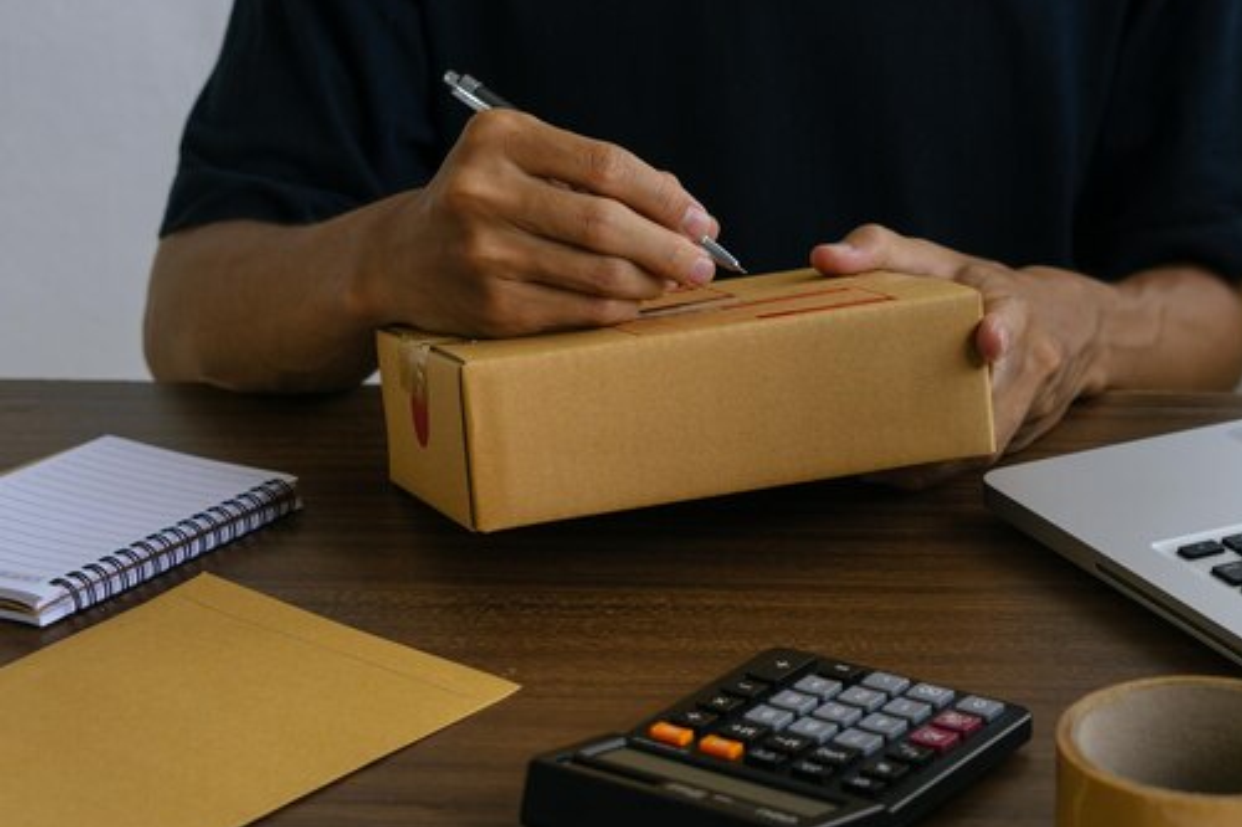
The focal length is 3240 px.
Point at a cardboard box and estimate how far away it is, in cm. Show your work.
Position in the image: (686, 396)
Edge pixels: (388, 440), (979, 361)
Span in the image = √((979 − 388)² + (440 − 361)²) = 596 px
Physical span ≈ 19.8 cm
Depth = focal length × physical span / span in the image = 3240 × 19.8 / 596 = 107.6 cm
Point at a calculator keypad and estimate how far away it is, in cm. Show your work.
Position in the image: (823, 723)
Edge pixels: (644, 726), (1002, 714)
Span in the image = √((1002 − 644)² + (726 − 714)²) = 358 px
Physical span ≈ 9.9 cm
Depth = focal length × physical span / span in the image = 3240 × 9.9 / 358 = 89.6 cm
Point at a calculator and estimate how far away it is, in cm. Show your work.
Position in the image: (771, 773)
Edge pixels: (522, 818), (1029, 723)
Span in the image = √((1029 − 522)² + (818 − 723)²) = 516 px
Physical span ≈ 13.9 cm
Depth = focal length × physical span / span in the image = 3240 × 13.9 / 516 = 87.3 cm
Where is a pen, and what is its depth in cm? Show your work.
Position in the image: (500, 103)
Edge pixels: (443, 73), (743, 271)
Span in the image = √((743 − 443)² + (271 − 73)²) = 359 px
Physical span ≈ 13.9 cm
Depth = focal length × physical span / span in the image = 3240 × 13.9 / 359 = 125.4 cm
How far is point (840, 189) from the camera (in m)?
1.518
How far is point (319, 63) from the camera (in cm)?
143.1
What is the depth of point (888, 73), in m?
1.494
